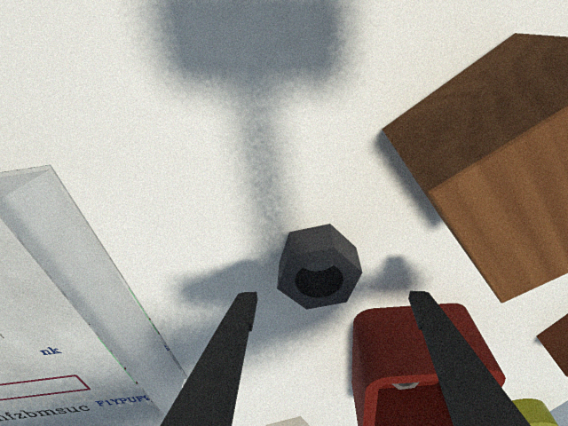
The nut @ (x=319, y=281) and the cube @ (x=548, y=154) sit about 12.2 centimeters from each other.
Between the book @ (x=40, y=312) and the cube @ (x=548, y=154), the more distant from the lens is the book.
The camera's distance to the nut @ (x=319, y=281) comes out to 17.2 centimeters.
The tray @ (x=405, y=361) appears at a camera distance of 16.2 centimeters.
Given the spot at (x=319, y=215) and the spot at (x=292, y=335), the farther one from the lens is the spot at (x=292, y=335).
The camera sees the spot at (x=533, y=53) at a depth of 9.3 centimeters.
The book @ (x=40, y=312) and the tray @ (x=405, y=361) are 18.0 centimeters apart.
